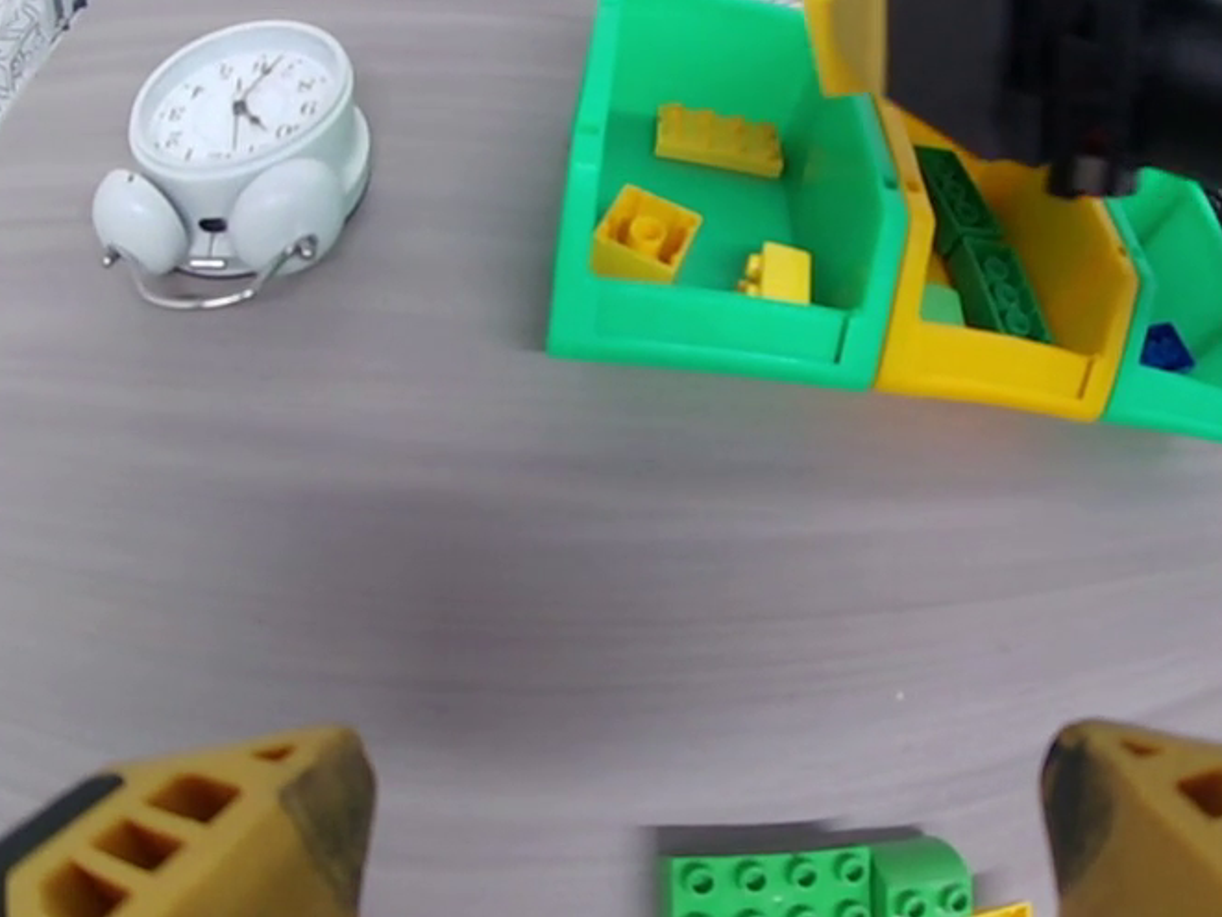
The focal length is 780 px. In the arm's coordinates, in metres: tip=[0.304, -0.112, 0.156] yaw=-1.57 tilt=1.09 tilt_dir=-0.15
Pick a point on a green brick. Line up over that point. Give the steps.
Green brick: at (736, 903)
Where the gripper would land: (566, 824)
Error right in the image ≈ 0.048 m
Error up in the image ≈ -0.024 m
Image right, in the arm's axes = (cos(yaw), sin(yaw)) = (cos(-1.57), sin(-1.57)) = (0.001, -1.000)
Image up, in the arm's axes = (-sin(yaw), cos(yaw)) = (1.000, 0.001)
Move = error right × image right + error up × image up = 0.048 × (0.001, -1.000) + (-0.024) × (1.000, 0.001) = (-0.024, -0.048) m
Goal = tip + move = (0.304, -0.112) + (-0.024, -0.048) = (0.280, -0.160) m
Length of the move = √((-0.024)² + (-0.048)²) = 0.054 m
Lined up to begin with (within 0.02 m)? 0.054 ≥ 0.02, so no
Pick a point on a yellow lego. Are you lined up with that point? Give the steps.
Yellow lego: at (705, 137)
Where the gripper would land: (566, 824)
Error right in the image ≈ 0.039 m
Error up in the image ≈ 0.297 m
Image right, in the arm's axes = (cos(yaw), sin(yaw)) = (cos(-1.57), sin(-1.57)) = (0.001, -1.000)
Image up, in the arm's axes = (-sin(yaw), cos(yaw)) = (1.000, 0.001)
Move = error right × image right + error up × image up = 0.039 × (0.001, -1.000) + 0.297 × (1.000, 0.001) = (0.297, -0.039) m
Goal = tip + move = (0.304, -0.112) + (0.297, -0.039) = (0.601, -0.151) m
Length of the move = √(0.297² + (-0.039)²) = 0.300 m
Lined up (within 0.02 m)? 0.300 ≥ 0.02, so no
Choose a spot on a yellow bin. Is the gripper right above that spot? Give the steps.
Yellow bin: at (1069, 246)
Where the gripper would land: (566, 824)
Error right in the image ≈ 0.208 m
Error up in the image ≈ 0.238 m
Image right, in the arm's axes = (cos(yaw), sin(yaw)) = (cos(-1.57), sin(-1.57)) = (0.001, -1.000)
Image up, in the arm's axes = (-sin(yaw), cos(yaw)) = (1.000, 0.001)
Move = error right × image right + error up × image up = 0.208 × (0.001, -1.000) + 0.238 × (1.000, 0.001) = (0.238, -0.208) m
Goal = tip + move = (0.304, -0.112) + (0.238, -0.208) = (0.542, -0.320) m
Length of the move = √(0.238² + (-0.208)²) = 0.316 m
Lined up (within 0.02 m)? 0.316 ≥ 0.02, so no
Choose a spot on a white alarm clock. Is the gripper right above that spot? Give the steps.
White alarm clock: at (243, 183)
Where the gripper would land: (566, 824)
Error right in the image ≈ -0.146 m
Error up in the image ≈ 0.190 m
Image right, in the arm's axes = (cos(yaw), sin(yaw)) = (cos(-1.57), sin(-1.57)) = (0.001, -1.000)
Image up, in the arm's axes = (-sin(yaw), cos(yaw)) = (1.000, 0.001)
Move = error right × image right + error up × image up = -0.146 × (0.001, -1.000) + 0.190 × (1.000, 0.001) = (0.190, 0.146) m
Goal = tip + move = (0.304, -0.112) + (0.190, 0.146) = (0.494, 0.034) m
Length of the move = √(0.190² + 0.146²) = 0.240 m
Lined up (within 0.02 m)? 0.240 ≥ 0.02, so no
